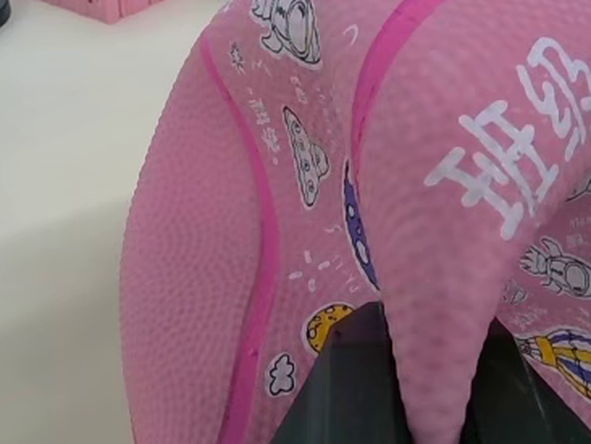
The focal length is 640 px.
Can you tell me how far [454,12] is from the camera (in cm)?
7.7

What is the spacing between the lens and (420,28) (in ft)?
0.25

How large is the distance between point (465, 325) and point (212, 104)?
0.304 ft

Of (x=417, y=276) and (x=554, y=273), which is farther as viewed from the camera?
(x=554, y=273)

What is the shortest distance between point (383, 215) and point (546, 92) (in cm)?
2.4

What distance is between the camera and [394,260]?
0.07 m

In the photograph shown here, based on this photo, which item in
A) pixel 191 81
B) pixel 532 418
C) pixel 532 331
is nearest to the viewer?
pixel 532 418

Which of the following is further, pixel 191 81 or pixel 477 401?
pixel 191 81

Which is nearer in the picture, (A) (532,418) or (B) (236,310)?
(A) (532,418)

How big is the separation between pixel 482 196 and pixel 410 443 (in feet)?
0.09

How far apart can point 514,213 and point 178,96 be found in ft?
0.33

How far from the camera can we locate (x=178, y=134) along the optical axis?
0.478ft

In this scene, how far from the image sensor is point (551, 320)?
11.8cm

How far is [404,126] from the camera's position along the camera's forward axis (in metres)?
0.07

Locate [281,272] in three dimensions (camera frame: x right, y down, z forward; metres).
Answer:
(-0.002, 0.010, 0.122)

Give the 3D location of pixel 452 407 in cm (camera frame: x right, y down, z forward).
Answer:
(1.6, 1.8, 6.2)

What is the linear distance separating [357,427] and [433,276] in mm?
17

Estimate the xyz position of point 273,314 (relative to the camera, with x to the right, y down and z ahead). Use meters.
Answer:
(-0.004, 0.017, 0.118)

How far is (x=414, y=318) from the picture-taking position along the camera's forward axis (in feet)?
0.21

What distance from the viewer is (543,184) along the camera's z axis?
68mm

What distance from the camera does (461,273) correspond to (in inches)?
2.47

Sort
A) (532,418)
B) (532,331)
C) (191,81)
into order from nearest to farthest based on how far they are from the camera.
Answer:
(532,418)
(532,331)
(191,81)
